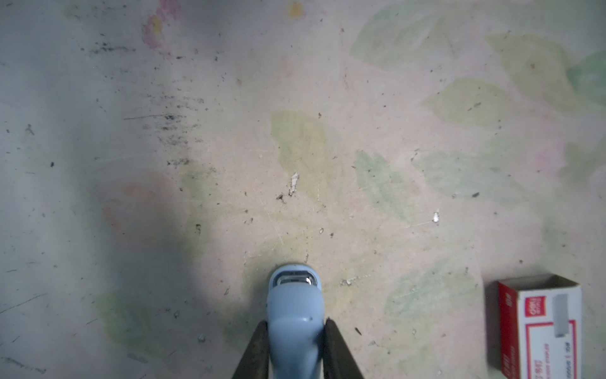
Query: The pale blue stapler seen at <294, 305> is the target. How far do I shift sideways and vertically to align? Answer in m.
Result: right: 0.001, then up: 0.014
Query: Work out whether, in its camera frame, the gripper shifts up or down to point straight at the red-and-white box seen at <537, 345>.
Result: down
Query: Which way is the red-and-white box seen at <537, 345> from the fingertips, left or right, and how far? Answer in m.
Result: right: 0.123
Query: What's the distance from my viewpoint to the red-and-white box seen at <537, 345>? Answer in m. Number only.
Result: 0.107
